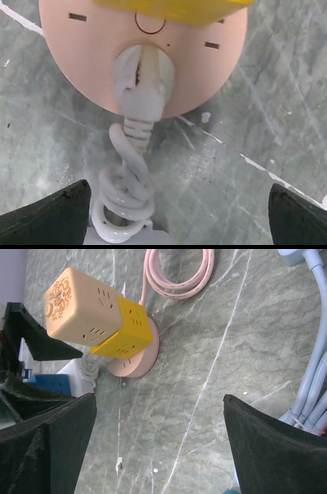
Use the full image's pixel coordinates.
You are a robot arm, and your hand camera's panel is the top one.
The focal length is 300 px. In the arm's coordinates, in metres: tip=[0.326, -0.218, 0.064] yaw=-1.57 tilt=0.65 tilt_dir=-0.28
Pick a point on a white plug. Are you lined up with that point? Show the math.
White plug: at (141, 82)
Where the gripper would land if it went straight down: (166, 158)
Error right in the picture: about -0.017 m
Error up in the picture: about 0.051 m
Picture right, in the arm's axes = (cos(yaw), sin(yaw)) = (cos(-1.57), sin(-1.57)) = (0.001, -1.000)
Picture up, in the arm's axes = (-sin(yaw), cos(yaw)) = (1.000, 0.001)
Move = error right * picture right + error up * picture up = -0.017 * (0.001, -1.000) + 0.051 * (1.000, 0.001) = (0.051, 0.017) m
Goal = tip + move = (0.326, -0.218) + (0.051, 0.017) = (0.377, -0.201) m
Length of the move = sqrt(0.051^2 + 0.017^2) = 0.054 m
Lined up (within 0.02 m)? 0.054 >= 0.02, so no
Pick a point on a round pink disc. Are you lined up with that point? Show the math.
Round pink disc: at (79, 62)
Where the gripper would land if it went straight down: (166, 158)
Error right in the picture: about -0.045 m
Error up in the picture: about 0.060 m
Picture right, in the arm's axes = (cos(yaw), sin(yaw)) = (cos(-1.57), sin(-1.57)) = (0.001, -1.000)
Picture up, in the arm's axes = (-sin(yaw), cos(yaw)) = (1.000, 0.001)
Move = error right * picture right + error up * picture up = -0.045 * (0.001, -1.000) + 0.060 * (1.000, 0.001) = (0.060, 0.045) m
Goal = tip + move = (0.326, -0.218) + (0.060, 0.045) = (0.386, -0.173) m
Length of the move = sqrt(0.060^2 + 0.045^2) = 0.075 m
Lined up (within 0.02 m)? 0.075 >= 0.02, so no
